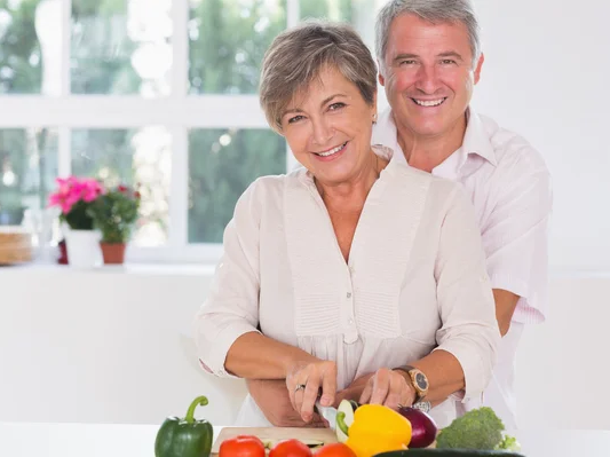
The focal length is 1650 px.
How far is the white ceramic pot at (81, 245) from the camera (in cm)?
380.9
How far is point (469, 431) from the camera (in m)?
2.10
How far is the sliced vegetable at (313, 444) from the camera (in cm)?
223.6
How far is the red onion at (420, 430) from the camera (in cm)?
217.7
